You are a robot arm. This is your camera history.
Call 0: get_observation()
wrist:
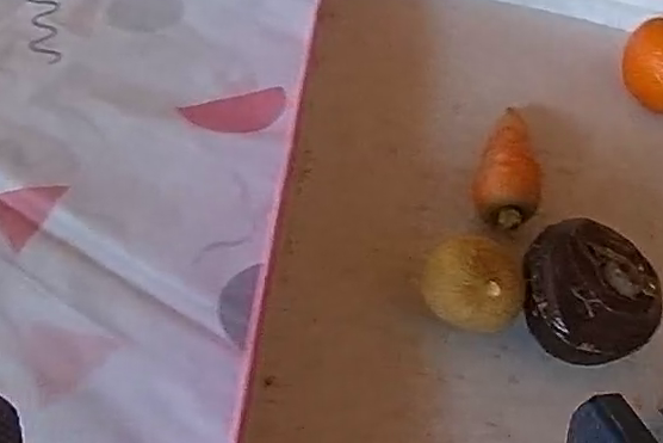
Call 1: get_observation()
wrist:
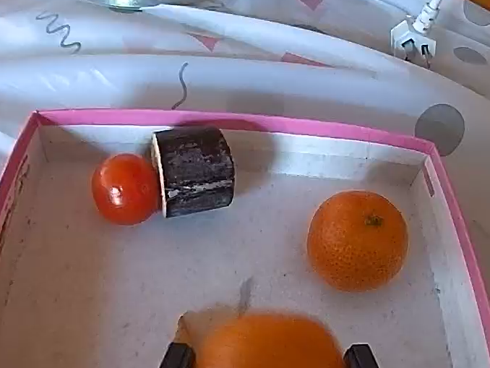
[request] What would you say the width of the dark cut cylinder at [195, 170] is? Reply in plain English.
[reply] Width-wise, the dark cut cylinder at [195, 170] comes in at 0.029 m.
